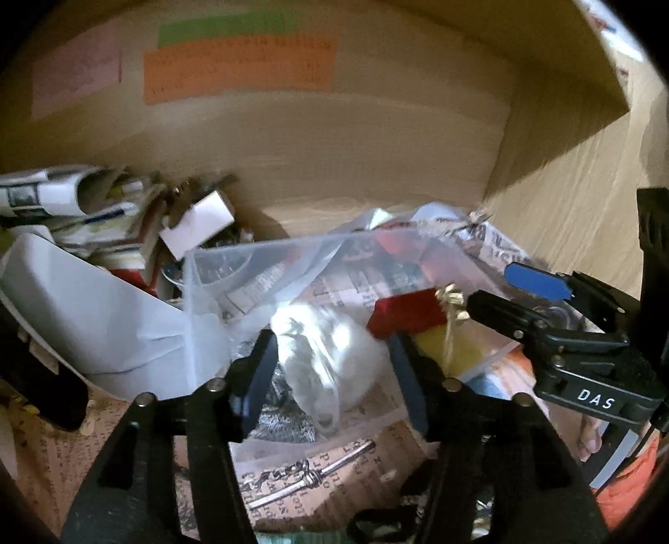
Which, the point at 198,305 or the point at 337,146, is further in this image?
the point at 337,146

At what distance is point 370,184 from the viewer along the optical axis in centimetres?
33.3

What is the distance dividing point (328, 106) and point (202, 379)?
0.281 meters

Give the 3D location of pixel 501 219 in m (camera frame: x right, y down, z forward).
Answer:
(0.299, -0.091, 0.383)

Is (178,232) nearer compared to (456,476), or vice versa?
(456,476)

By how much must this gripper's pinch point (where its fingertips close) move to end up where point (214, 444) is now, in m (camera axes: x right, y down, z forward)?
(-0.032, 0.011, -0.080)

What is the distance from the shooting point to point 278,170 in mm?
279

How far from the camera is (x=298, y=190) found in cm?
30.5

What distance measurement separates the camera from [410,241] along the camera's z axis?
276 millimetres

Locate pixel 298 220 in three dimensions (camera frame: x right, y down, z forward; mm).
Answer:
(-47, -66, 333)

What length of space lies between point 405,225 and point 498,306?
0.297 metres

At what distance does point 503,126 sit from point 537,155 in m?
0.083

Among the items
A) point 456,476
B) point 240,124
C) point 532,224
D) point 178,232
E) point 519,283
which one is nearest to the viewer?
point 456,476

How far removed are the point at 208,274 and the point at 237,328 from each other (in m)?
0.057

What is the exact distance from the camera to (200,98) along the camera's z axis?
19.1 centimetres

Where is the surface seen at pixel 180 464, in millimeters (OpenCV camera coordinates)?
(-114, 143, 123)

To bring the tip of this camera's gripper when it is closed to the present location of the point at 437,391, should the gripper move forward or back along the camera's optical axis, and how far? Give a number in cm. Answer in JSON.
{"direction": "back", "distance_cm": 5.6}

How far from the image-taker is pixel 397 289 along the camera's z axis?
11.54 inches

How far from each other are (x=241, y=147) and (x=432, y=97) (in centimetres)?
25.0

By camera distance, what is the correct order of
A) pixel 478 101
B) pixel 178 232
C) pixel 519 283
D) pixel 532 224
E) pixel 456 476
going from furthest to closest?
1. pixel 532 224
2. pixel 478 101
3. pixel 178 232
4. pixel 519 283
5. pixel 456 476

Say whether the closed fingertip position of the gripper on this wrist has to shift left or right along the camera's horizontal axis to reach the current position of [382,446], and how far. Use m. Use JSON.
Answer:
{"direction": "right", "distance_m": 0.036}

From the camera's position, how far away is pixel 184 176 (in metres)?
0.239

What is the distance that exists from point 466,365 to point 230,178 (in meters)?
0.306

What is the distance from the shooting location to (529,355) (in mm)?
91

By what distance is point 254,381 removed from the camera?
8.5 centimetres

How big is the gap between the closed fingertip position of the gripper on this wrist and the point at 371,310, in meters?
0.140

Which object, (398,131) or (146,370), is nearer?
(146,370)
